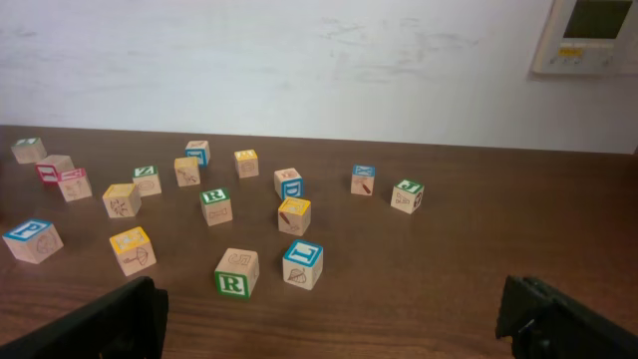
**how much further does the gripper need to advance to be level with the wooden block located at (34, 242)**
0.192m.

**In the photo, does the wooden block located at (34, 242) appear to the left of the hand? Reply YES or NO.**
YES.

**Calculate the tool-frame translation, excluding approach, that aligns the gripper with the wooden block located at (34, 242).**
0.284m left / 0.121m down.

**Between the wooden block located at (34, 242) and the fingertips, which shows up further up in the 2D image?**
The wooden block located at (34, 242).

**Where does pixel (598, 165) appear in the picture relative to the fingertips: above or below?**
Above.

